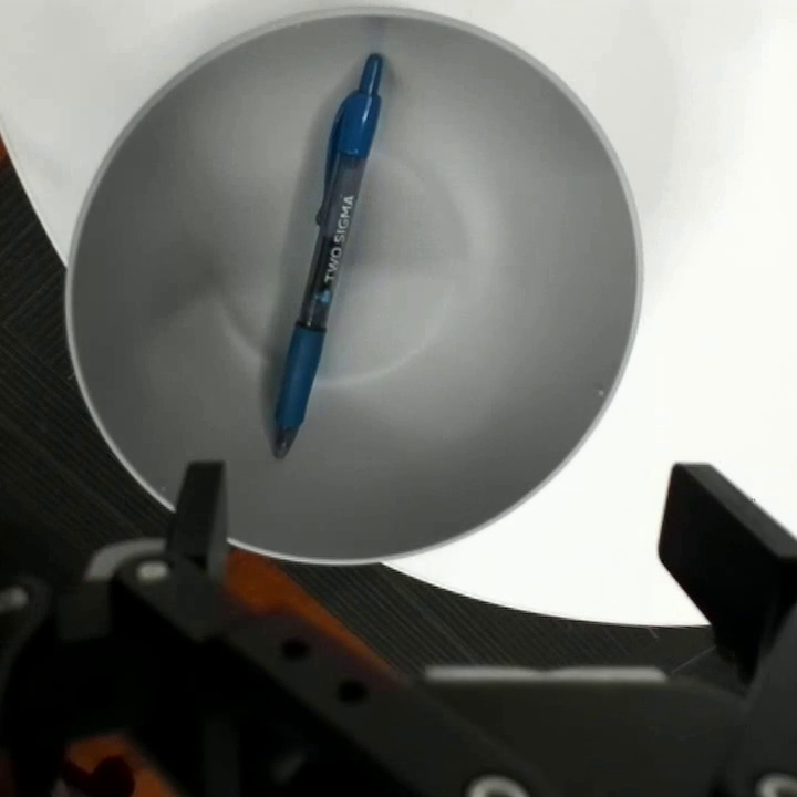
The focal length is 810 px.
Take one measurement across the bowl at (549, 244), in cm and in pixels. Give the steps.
True span: about 16.7 cm
Edges: (66, 287), (638, 287)
Span in pixels = 638 - 66 = 572 px
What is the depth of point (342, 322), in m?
0.302
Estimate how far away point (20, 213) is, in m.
0.990
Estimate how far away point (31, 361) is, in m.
1.060
